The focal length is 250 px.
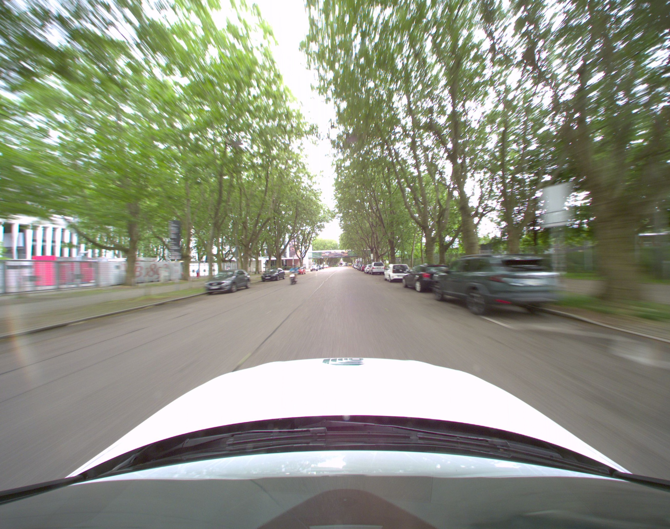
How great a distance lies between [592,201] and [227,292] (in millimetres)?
18059

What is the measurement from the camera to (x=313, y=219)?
49.9m

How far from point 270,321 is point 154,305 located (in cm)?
905

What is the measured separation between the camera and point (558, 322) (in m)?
5.93

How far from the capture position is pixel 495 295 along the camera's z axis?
20.7ft

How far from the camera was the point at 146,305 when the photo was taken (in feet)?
38.4

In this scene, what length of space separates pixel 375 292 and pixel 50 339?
36.8 feet

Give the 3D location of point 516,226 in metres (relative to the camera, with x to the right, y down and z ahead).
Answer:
(14.59, -2.94, 20.75)

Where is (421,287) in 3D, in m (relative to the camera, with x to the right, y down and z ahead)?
(4.11, 1.21, 12.50)

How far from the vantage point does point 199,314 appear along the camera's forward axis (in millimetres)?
8681

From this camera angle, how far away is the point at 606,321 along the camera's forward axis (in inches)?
224

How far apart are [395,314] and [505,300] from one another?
2744 millimetres

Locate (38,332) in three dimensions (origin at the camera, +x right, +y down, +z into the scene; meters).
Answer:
(-8.99, 2.04, 7.47)

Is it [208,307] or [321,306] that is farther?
[208,307]

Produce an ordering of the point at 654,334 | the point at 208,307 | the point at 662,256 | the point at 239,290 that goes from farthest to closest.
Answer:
1. the point at 239,290
2. the point at 662,256
3. the point at 208,307
4. the point at 654,334

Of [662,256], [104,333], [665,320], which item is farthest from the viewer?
[662,256]

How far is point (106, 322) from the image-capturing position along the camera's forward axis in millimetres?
8494

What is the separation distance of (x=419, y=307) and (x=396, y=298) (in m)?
2.14

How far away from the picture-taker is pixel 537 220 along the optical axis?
93.0 ft

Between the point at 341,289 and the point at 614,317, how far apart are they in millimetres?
10663

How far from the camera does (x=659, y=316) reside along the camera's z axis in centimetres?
551

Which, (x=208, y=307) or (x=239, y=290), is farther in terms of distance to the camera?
(x=239, y=290)

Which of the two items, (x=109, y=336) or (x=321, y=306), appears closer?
(x=109, y=336)
